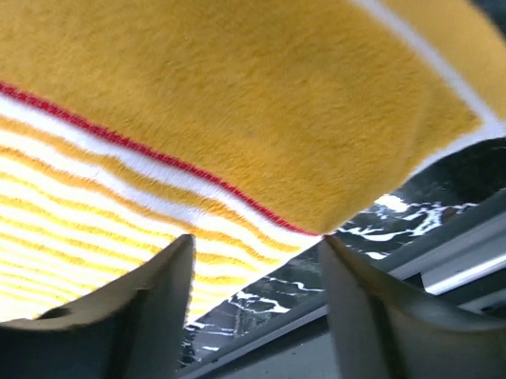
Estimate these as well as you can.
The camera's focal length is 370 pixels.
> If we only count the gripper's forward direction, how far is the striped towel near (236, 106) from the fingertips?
0.6 centimeters.
